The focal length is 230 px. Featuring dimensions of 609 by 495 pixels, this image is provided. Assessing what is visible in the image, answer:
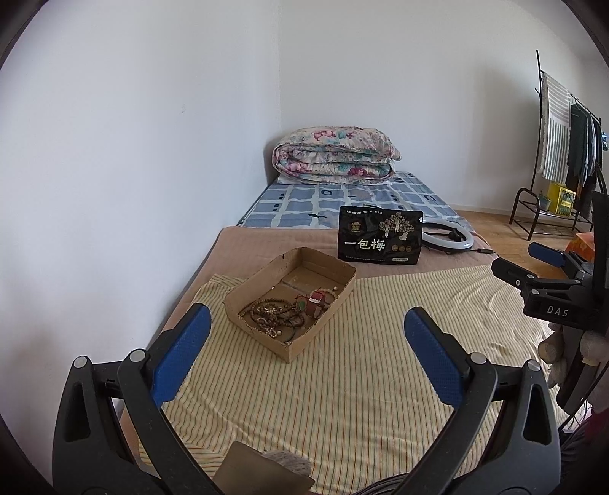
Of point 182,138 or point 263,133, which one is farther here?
point 263,133

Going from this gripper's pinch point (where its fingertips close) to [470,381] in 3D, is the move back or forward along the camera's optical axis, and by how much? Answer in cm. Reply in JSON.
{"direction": "back", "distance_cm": 7.2}

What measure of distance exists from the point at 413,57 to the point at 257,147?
1438 mm

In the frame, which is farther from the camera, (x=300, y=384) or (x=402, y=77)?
(x=402, y=77)

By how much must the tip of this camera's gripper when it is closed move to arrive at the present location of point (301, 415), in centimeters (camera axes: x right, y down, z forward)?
(-0.6, 23.5, 15.7)

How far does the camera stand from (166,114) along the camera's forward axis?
0.42 metres

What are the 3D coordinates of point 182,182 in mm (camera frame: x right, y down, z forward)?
(-316, -148, 533)

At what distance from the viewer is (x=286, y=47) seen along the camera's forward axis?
1.33m

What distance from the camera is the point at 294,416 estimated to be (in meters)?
0.28

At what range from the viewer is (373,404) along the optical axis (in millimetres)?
295

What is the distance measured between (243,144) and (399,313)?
2.923 feet

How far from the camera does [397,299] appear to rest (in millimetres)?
503

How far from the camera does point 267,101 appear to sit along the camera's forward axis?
1234 mm

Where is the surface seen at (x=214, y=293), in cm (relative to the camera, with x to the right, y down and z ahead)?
(-22.1, 12.9, 53.2)

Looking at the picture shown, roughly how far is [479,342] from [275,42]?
76.84 inches

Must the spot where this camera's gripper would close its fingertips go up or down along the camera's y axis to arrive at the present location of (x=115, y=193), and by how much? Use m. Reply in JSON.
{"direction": "up", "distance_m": 0.118}

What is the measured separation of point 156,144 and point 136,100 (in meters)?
0.12

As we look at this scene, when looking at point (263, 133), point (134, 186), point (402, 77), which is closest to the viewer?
point (134, 186)

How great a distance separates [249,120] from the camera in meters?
0.98

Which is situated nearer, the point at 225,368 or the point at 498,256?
the point at 225,368

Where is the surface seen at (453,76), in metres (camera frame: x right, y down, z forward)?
(1.204, -1.328, 1.266)

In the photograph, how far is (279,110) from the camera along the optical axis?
154.3 cm

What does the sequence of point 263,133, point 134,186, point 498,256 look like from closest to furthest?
point 134,186
point 498,256
point 263,133

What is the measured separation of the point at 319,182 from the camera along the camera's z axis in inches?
52.93

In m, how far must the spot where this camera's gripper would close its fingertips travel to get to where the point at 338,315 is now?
0.37

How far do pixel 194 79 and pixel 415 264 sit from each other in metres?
0.82

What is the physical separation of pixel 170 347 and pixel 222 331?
0.40 metres
